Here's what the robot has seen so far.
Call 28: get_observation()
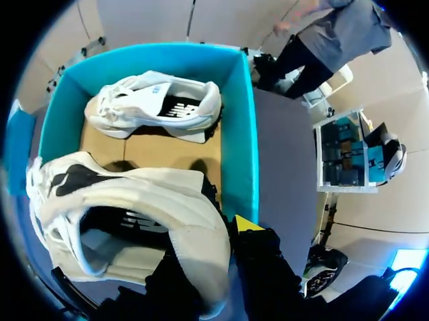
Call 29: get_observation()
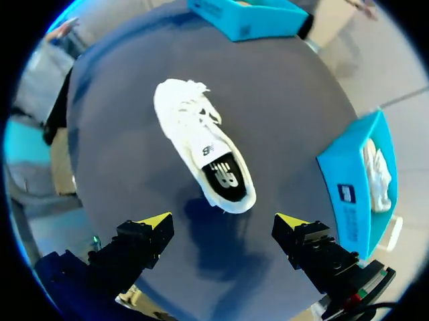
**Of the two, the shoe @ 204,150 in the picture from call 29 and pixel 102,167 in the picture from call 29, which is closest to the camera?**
the shoe @ 204,150 in the picture from call 29

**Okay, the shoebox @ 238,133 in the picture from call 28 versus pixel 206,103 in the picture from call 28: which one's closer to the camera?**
pixel 206,103 in the picture from call 28

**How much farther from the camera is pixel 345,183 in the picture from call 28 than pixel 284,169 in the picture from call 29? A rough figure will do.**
26 in

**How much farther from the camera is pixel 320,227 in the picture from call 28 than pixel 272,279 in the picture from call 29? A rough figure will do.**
44 in

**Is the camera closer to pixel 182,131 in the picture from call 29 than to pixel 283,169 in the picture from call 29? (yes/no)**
yes

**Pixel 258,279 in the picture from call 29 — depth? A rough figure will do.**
11 in

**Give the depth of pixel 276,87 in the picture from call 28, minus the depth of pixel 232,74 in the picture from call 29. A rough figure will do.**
40 in

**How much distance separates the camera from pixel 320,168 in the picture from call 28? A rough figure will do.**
50 in

